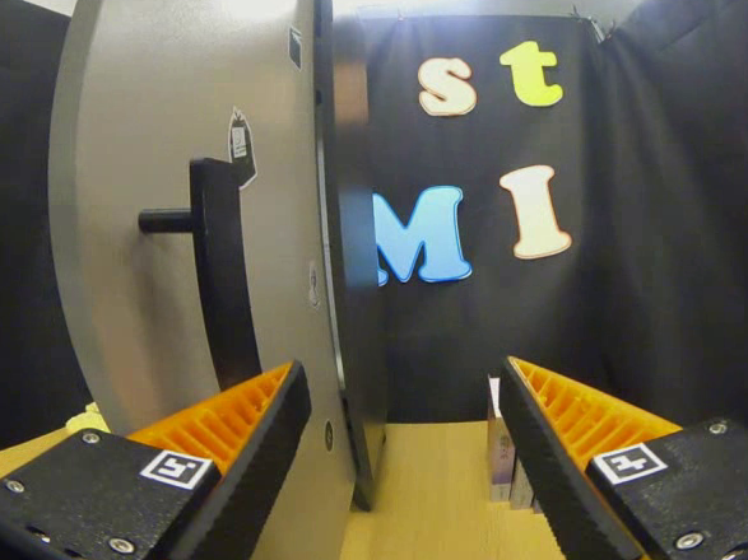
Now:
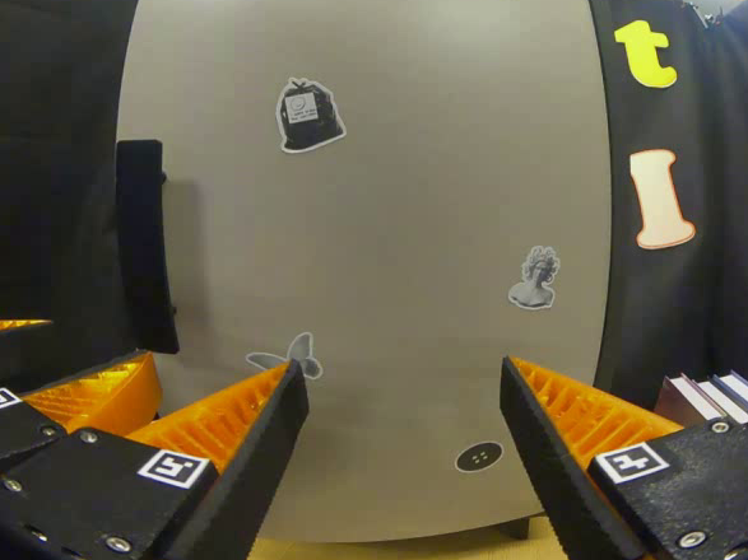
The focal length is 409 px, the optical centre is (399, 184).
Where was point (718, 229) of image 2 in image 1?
[601, 237]
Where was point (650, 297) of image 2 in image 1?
[527, 305]
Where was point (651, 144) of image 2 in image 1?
[529, 161]
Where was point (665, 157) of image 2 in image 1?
[544, 172]
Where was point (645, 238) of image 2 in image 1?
[521, 249]
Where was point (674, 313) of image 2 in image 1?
[556, 320]
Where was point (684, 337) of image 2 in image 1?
[568, 346]
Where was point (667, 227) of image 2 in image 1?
[543, 238]
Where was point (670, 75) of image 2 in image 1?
[556, 93]
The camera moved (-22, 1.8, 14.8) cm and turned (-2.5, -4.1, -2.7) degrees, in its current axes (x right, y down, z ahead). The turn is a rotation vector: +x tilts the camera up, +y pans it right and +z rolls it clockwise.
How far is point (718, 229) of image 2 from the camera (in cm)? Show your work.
Match in image 1: (601, 237)
Lens distortion: too large to triangulate
Depth ~ 81.9 cm
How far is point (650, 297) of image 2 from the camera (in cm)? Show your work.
Match in image 1: (527, 305)
Lens distortion: too large to triangulate
Depth ~ 81.3 cm
